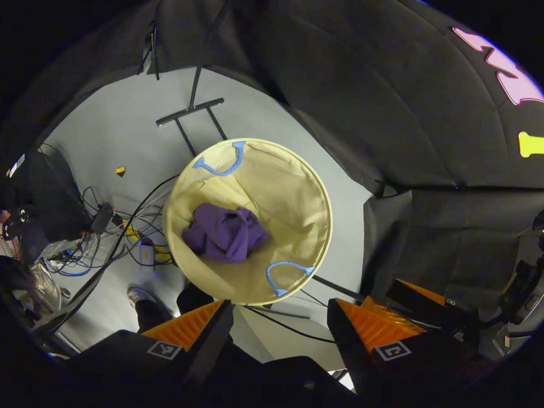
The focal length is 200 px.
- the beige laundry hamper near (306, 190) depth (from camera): 448 mm.
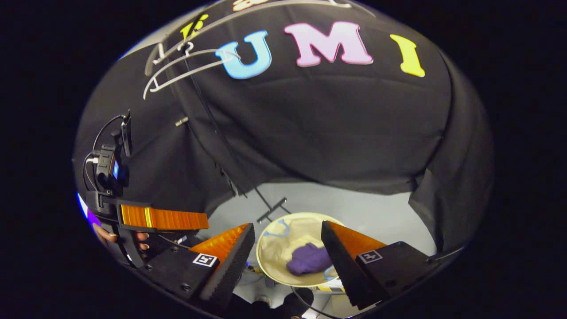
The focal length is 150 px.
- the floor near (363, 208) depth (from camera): 855 mm.
